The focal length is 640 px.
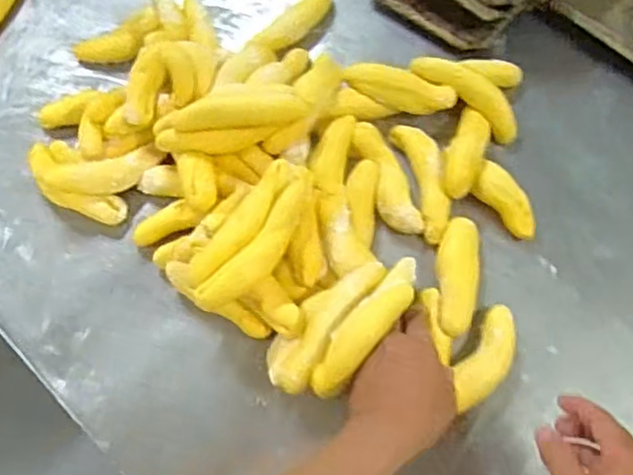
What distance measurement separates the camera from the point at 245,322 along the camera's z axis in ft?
1.945

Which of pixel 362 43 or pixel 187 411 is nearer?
pixel 187 411

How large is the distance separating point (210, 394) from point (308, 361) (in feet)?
0.366

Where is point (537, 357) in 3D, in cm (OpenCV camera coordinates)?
(20.8, 11.3, 59.6)

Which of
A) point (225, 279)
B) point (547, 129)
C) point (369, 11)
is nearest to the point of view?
point (225, 279)

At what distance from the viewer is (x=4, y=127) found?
29.10 inches

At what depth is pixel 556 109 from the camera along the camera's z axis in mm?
718

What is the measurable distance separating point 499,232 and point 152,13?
0.456m

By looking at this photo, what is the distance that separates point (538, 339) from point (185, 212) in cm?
37.1

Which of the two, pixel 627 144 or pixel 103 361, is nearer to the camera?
pixel 103 361

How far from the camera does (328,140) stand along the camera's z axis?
661mm

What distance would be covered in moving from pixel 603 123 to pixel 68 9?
0.666 metres

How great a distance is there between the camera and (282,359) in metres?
0.579

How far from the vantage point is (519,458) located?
1.826 ft

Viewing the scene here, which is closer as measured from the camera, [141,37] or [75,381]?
[75,381]

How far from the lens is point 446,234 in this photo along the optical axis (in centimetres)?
63.5

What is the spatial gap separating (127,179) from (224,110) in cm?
12.4

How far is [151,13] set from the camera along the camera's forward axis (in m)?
0.728

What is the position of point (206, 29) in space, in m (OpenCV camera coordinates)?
(-0.130, -0.247, 0.760)

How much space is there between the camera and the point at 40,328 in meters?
0.636

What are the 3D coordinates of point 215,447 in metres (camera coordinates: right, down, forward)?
(-0.092, 0.191, 0.583)

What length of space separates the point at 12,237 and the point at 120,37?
0.835 ft

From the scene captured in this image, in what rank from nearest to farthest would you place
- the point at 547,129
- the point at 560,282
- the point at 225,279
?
the point at 225,279, the point at 560,282, the point at 547,129
